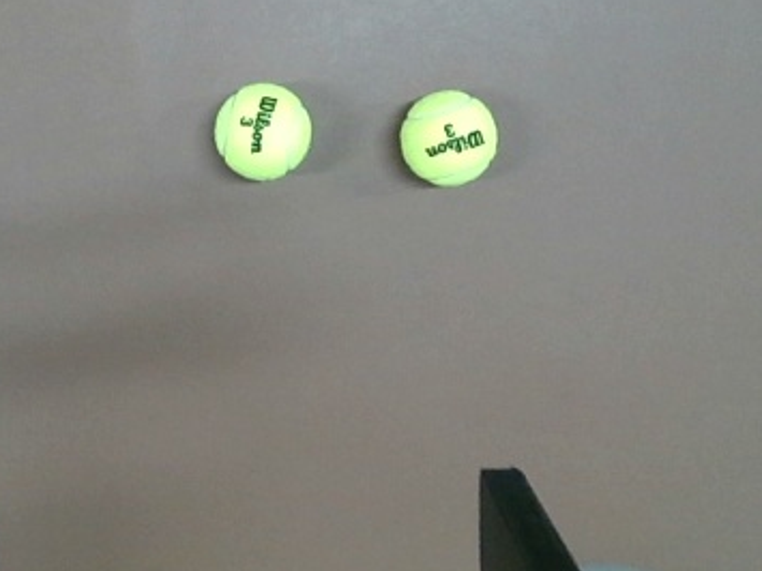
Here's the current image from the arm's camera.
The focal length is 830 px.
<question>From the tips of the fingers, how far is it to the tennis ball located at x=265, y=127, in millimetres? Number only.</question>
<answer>415</answer>
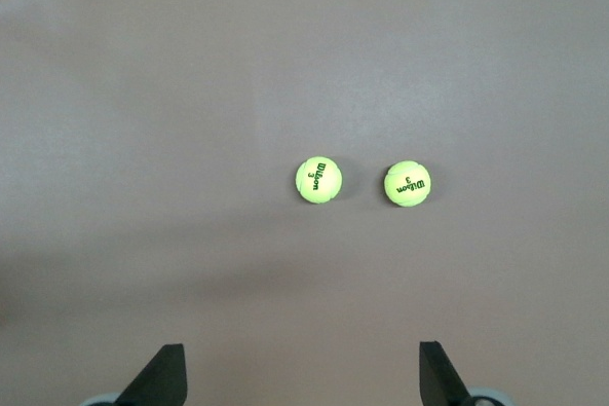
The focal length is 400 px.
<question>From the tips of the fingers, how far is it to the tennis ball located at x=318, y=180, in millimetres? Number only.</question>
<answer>415</answer>
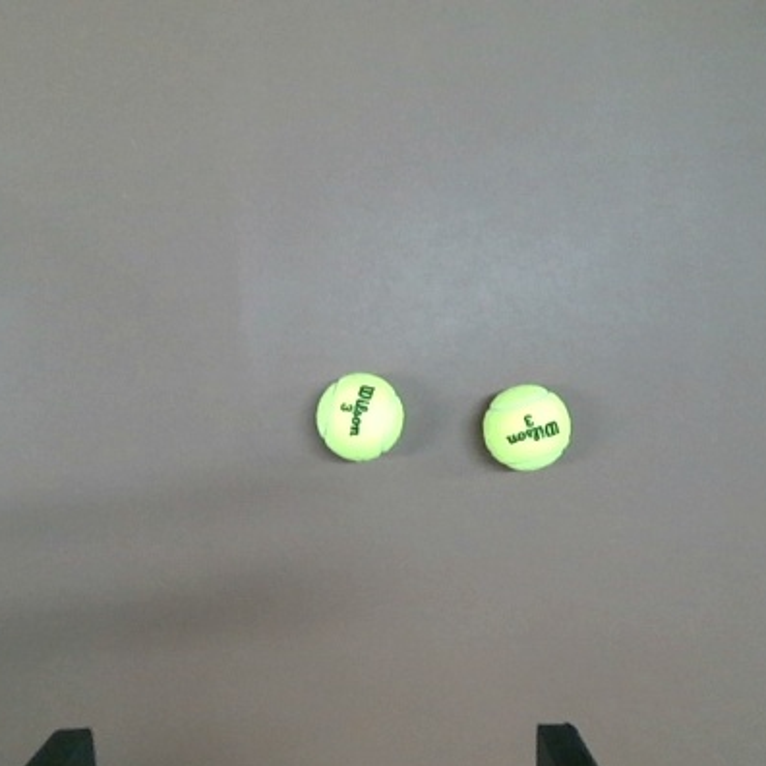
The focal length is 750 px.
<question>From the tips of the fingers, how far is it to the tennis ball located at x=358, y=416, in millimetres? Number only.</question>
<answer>416</answer>
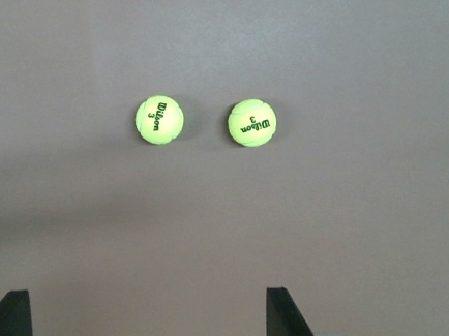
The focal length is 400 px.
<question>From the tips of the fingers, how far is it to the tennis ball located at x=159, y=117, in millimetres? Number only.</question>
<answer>397</answer>
